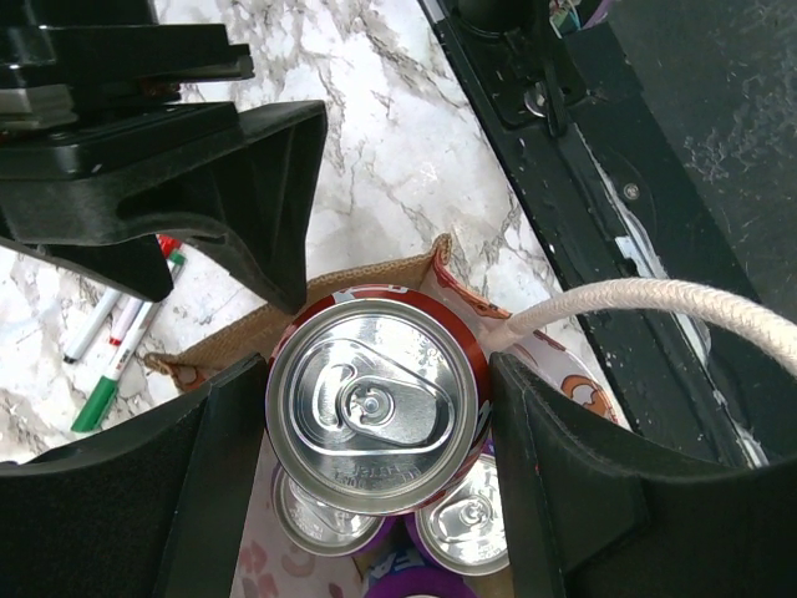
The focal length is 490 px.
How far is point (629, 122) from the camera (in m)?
0.38
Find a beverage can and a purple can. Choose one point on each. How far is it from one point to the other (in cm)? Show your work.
Beverage can: at (377, 398), depth ≈ 12.2 cm
Purple can: at (319, 528), depth ≈ 22.3 cm
Difference across the image ≈ 8.6 cm
Depth difference = 22.3 - 12.2 = 10.1 cm
Distance = √(difference across the image² + depth difference²) = √(8.6² + 10.1²) = 13.3 cm
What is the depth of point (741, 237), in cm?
36.0
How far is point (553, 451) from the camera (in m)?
0.09
